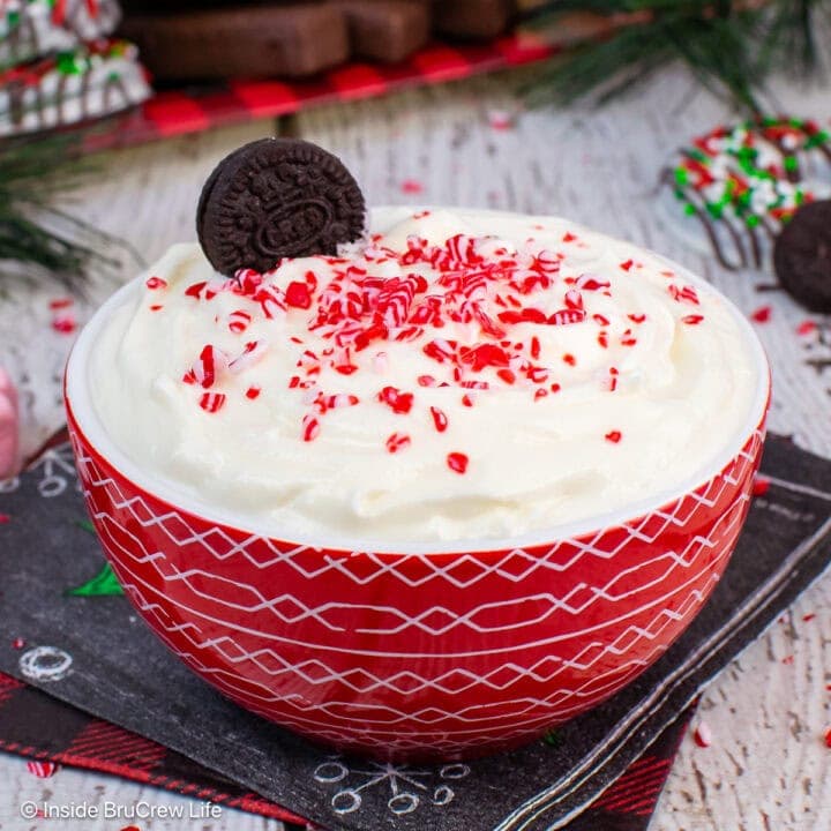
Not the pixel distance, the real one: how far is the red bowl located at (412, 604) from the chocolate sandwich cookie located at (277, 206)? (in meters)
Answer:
0.128 m.
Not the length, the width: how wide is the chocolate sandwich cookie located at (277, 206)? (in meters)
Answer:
0.044 m.
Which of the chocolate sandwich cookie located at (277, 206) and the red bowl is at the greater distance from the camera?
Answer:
The chocolate sandwich cookie.
